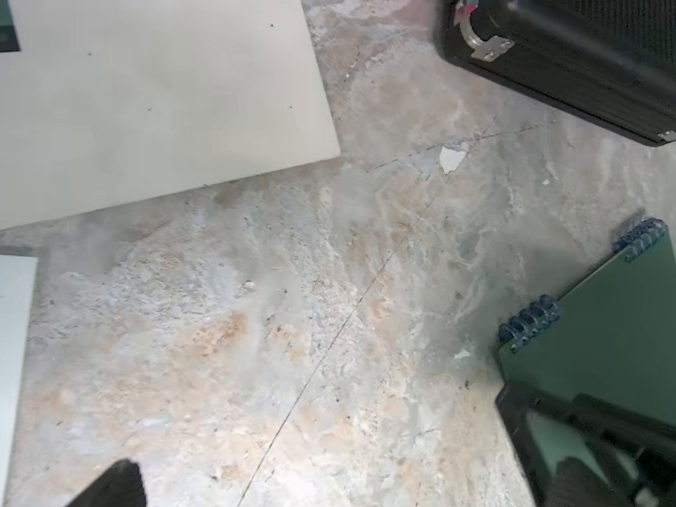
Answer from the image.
[request] If the image were cropped to keep only x >= width / 2, would the dark green notebook be cut out?
[reply] no
[request] If the dark green notebook were knocked straight sideways toward the farther of the photo's left and right edges, which edge would it head for, right or left?
[reply] left
